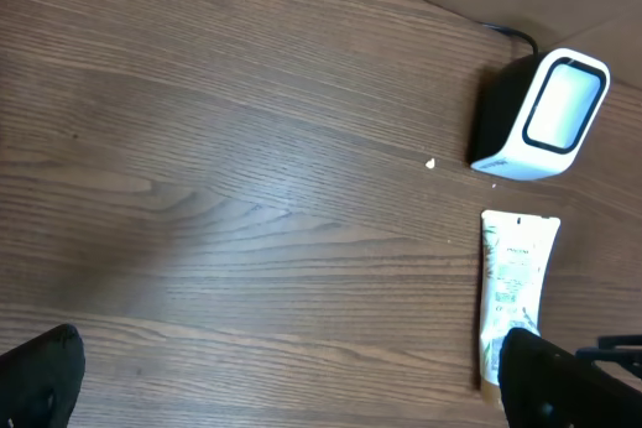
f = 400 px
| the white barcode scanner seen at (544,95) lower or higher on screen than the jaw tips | higher |
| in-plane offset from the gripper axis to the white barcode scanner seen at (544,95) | right by 10 inches, then up by 0 inches |
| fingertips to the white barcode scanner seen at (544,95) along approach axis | 13 inches |
